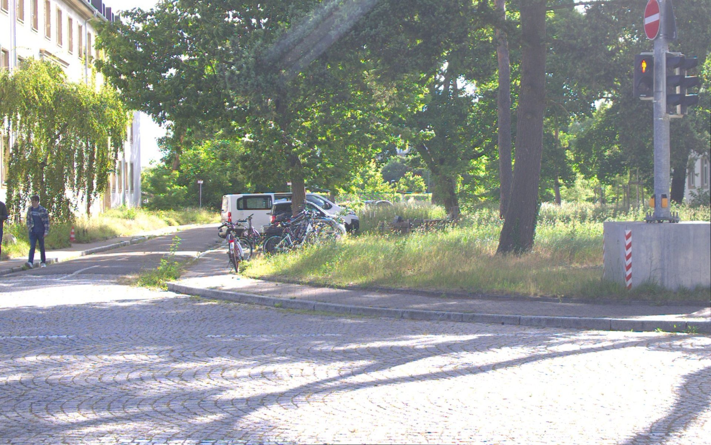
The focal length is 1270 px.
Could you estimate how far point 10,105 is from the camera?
46.8m

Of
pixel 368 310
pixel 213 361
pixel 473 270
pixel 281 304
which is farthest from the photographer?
pixel 473 270

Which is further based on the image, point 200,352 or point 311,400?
point 200,352

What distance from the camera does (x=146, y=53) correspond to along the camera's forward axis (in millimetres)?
36927

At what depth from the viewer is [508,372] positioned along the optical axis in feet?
35.6

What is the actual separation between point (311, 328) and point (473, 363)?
157 inches

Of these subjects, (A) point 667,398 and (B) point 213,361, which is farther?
(B) point 213,361

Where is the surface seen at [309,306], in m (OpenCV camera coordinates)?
(-0.65, 1.31, 18.78)

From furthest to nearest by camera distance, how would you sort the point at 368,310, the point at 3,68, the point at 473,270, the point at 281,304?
1. the point at 3,68
2. the point at 473,270
3. the point at 281,304
4. the point at 368,310

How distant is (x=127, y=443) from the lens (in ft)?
25.9

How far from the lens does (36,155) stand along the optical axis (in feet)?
157

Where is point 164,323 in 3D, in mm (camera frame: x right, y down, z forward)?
(-2362, 1316, 15909)

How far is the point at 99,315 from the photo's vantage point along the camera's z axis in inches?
668

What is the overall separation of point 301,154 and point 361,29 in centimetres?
1779

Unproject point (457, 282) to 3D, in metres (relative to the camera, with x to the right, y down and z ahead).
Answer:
(1.62, 0.99, 19.65)

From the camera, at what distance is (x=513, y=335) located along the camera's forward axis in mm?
14132

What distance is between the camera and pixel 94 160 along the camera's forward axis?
1884 inches

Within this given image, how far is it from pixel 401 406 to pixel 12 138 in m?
43.9

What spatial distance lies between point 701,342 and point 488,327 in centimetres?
290

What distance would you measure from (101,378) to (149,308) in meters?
7.37

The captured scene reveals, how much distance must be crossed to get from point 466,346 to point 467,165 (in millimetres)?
45018

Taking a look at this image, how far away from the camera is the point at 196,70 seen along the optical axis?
37.5m

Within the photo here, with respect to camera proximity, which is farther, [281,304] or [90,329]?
[281,304]
